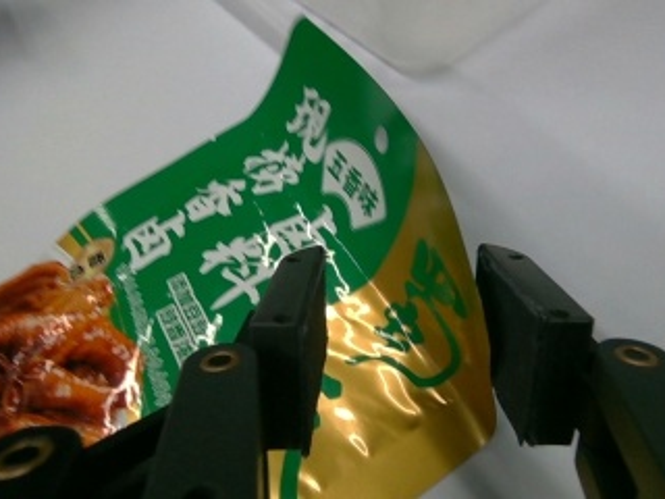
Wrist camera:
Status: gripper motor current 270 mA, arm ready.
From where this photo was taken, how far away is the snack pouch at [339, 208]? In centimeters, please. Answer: 15.8
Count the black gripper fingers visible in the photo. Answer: There are two black gripper fingers.
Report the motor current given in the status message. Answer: 270 mA
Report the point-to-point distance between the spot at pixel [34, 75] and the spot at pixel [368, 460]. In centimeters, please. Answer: 32.9
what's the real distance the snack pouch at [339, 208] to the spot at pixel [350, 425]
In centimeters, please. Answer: 7.1
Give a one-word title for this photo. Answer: Pouch
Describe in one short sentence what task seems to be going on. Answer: A gripper seems to be picking up or placing a green and gold food pouch.
